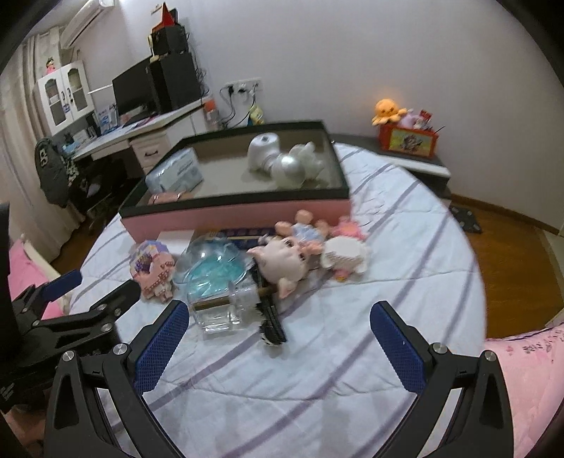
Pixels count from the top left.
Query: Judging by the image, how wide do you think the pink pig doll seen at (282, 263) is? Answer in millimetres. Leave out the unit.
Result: 37
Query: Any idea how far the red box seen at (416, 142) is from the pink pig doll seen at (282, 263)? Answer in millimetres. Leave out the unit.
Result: 1207
